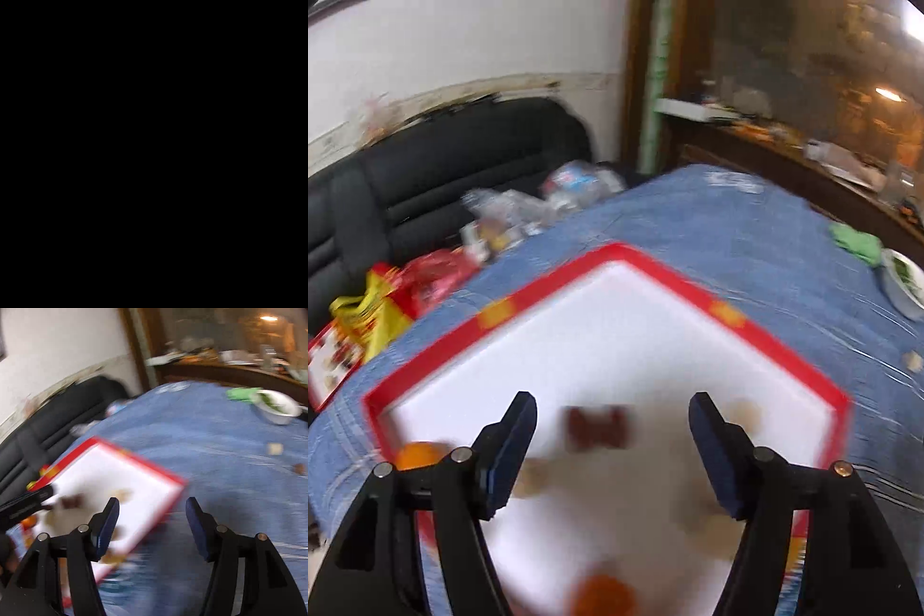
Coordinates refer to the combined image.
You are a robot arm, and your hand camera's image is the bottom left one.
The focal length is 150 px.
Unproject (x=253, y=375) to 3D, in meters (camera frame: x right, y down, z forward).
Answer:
(0.499, -0.438, 0.508)

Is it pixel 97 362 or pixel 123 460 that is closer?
pixel 123 460

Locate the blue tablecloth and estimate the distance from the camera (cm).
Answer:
[224, 455], 24.6 cm

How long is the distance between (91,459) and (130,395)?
1221mm

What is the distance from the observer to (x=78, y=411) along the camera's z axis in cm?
98.2

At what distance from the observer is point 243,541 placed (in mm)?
63

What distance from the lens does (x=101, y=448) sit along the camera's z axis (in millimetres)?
334

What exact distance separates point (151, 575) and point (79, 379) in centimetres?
143.1

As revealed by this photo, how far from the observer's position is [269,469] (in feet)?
0.649

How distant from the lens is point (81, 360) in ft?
3.216

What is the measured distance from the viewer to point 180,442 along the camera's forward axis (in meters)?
0.297

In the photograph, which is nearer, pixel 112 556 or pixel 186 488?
pixel 112 556

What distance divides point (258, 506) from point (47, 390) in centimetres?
146.3

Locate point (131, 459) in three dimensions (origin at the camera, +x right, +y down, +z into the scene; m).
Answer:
(-0.041, -0.004, 0.270)

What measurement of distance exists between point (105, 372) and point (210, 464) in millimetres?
1424

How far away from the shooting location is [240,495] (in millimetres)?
184

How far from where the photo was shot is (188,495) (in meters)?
0.205

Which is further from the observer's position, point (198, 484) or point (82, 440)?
point (82, 440)
